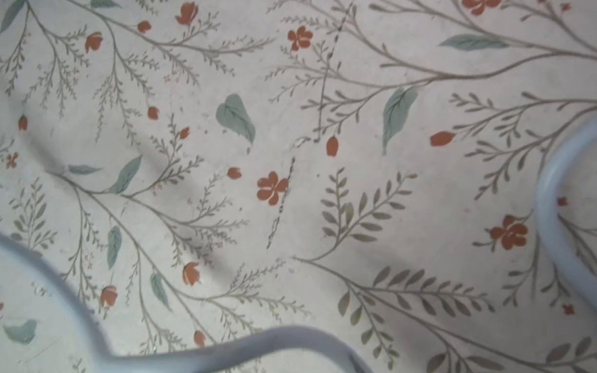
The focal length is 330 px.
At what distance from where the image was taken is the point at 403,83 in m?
0.170

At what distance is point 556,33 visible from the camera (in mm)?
159

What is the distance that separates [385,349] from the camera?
0.139 metres

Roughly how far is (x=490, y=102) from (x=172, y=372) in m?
0.195

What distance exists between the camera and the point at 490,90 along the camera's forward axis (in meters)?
0.159

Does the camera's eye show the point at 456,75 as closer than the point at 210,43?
Yes

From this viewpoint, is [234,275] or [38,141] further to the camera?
[38,141]

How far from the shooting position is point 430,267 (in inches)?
5.67

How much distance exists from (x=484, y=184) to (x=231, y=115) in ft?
0.434

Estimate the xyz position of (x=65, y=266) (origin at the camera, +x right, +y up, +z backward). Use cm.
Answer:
(-14.3, -4.6, -19.1)

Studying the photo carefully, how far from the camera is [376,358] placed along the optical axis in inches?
5.47

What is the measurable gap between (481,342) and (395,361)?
3.5 centimetres

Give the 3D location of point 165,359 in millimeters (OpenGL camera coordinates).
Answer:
(-69, -83, -159)

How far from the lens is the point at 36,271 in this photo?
0.642 ft

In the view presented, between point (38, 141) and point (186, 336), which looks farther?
point (38, 141)

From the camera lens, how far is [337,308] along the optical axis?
5.84 inches

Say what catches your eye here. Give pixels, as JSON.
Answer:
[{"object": "cord", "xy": [170, 367]}]

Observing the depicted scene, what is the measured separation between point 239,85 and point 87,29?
5.37 inches
